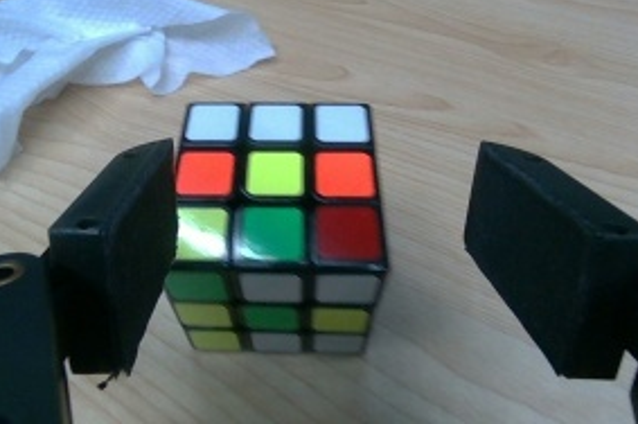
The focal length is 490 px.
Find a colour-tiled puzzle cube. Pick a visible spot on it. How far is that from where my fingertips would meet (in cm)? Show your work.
Where the fingertips would meet: at (312, 181), depth: about 11.2 cm
Colour-tiled puzzle cube: at (280, 269), depth: about 11.3 cm
Forward = object depth - fingertip depth = 11.3 - 11.2 = 0.1 cm
Right of the fingertips: about -0.7 cm
Down from the fingertips: about 2.0 cm
Distance = sqrt(forward^2 + right^2 + down^2) = sqrt(0.1^2 + (-0.7)^2 + 2.0^2) = 2.1 cm
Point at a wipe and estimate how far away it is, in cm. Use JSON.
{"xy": [113, 30], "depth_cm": 23.7}
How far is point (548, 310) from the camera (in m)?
0.07
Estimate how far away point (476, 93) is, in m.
0.23
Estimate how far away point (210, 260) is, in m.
0.10
